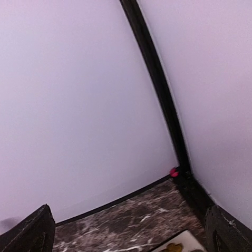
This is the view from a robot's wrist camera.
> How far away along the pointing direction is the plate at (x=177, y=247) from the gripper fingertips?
About 0.114 meters
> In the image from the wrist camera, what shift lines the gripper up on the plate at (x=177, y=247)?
Right 0.100 meters; down 0.278 meters
